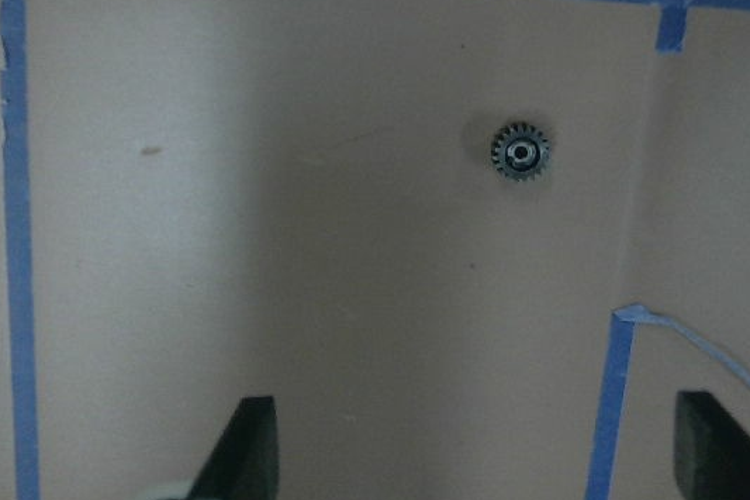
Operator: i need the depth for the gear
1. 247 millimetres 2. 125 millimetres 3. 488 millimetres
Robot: 1
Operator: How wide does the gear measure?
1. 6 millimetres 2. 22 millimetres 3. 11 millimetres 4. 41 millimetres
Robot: 2
